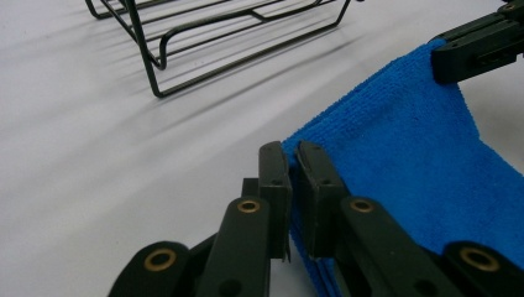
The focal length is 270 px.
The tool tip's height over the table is 48 millimeters.
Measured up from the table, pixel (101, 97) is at 0 millimeters.
